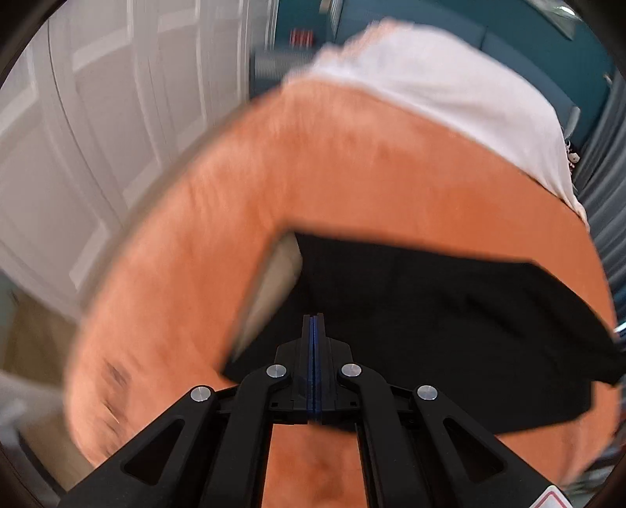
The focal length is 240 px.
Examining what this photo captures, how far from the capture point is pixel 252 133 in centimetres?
48.7

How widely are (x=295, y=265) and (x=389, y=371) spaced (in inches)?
7.05

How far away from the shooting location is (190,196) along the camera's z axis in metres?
0.37

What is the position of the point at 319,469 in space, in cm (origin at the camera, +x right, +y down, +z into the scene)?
(0.5, 23.4, 20.2)

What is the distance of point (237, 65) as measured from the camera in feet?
3.45

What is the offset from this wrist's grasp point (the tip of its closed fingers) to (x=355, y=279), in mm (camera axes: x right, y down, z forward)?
(54, -14, 183)

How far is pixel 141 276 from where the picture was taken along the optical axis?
0.29 metres

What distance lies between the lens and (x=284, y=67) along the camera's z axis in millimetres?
1178

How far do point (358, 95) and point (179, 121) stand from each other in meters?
0.82

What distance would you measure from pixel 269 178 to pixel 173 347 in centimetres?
32.0

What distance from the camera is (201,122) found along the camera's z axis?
3.375ft

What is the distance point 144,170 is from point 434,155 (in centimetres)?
109.9

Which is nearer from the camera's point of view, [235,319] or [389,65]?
[235,319]

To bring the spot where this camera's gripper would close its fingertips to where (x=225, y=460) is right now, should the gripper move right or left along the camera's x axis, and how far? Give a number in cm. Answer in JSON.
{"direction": "left", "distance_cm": 2.2}

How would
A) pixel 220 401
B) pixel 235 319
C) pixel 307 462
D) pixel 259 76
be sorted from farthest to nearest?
1. pixel 259 76
2. pixel 235 319
3. pixel 307 462
4. pixel 220 401

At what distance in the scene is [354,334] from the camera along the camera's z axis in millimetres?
278

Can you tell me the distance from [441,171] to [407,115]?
32.4cm

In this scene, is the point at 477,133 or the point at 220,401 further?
the point at 477,133

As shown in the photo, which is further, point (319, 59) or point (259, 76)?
point (259, 76)

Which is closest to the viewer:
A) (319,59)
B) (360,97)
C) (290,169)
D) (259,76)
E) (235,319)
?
(235,319)

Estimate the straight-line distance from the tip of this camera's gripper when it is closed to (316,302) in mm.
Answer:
161

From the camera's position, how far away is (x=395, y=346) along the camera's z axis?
0.907 feet

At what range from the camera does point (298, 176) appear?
428 mm

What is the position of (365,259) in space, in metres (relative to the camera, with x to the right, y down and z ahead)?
(0.070, -0.005, 0.328)

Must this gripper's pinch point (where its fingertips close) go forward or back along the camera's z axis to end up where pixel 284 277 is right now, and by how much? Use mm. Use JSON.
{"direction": "forward", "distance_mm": 176}

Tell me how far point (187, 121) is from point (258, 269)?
108.1 centimetres

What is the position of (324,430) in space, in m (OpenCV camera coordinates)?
(0.012, 0.190, 0.230)
